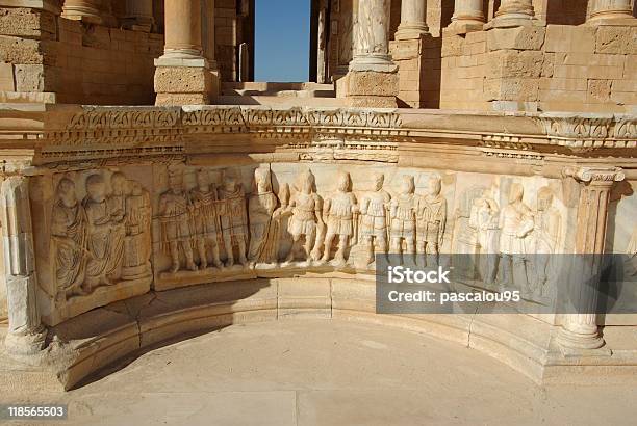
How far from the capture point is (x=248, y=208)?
709 centimetres

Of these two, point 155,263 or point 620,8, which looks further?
point 620,8

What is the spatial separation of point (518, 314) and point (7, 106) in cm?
565

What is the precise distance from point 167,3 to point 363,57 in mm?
2874

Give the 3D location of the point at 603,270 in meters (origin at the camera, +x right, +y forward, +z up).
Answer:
(3.10, 5.94, -0.63)

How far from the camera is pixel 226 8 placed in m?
14.5

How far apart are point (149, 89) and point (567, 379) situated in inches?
327

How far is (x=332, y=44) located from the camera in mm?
16578

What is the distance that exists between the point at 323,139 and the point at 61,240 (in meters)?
3.31

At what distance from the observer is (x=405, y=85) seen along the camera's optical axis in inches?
421

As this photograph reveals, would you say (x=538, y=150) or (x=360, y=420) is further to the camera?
(x=538, y=150)

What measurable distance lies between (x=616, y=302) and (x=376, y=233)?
2843 mm

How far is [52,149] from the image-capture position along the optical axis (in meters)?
5.38

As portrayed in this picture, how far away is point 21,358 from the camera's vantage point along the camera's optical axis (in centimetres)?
518

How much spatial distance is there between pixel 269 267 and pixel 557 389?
3.68 metres

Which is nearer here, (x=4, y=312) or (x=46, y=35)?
(x=4, y=312)

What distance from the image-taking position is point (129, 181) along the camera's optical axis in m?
6.30

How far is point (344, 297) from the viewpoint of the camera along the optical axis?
7137 millimetres

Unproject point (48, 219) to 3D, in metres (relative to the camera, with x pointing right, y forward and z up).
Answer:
(-2.68, 5.41, -0.07)

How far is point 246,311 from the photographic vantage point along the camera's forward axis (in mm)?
6922

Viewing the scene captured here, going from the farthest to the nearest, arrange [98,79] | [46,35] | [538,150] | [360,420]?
[98,79], [46,35], [538,150], [360,420]

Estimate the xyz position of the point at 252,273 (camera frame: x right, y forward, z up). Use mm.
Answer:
(-880, 7258, -811)

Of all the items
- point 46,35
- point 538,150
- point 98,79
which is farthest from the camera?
point 98,79
